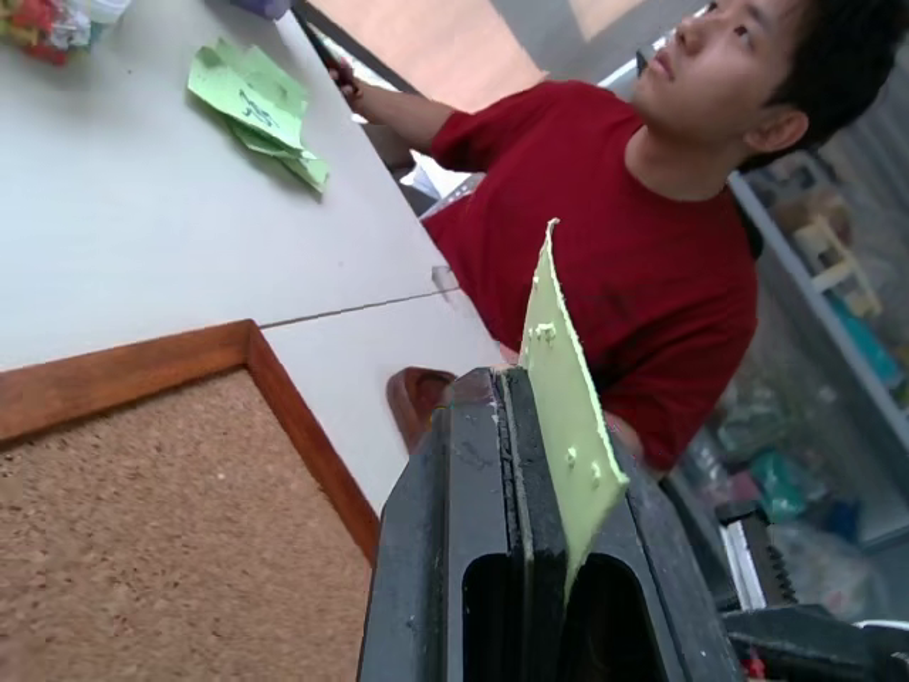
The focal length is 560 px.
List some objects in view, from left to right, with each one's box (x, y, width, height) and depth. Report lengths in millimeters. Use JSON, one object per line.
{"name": "cork board", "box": [0, 371, 369, 311], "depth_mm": 170}
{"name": "brown wooden object", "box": [386, 367, 70, 86], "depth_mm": 343}

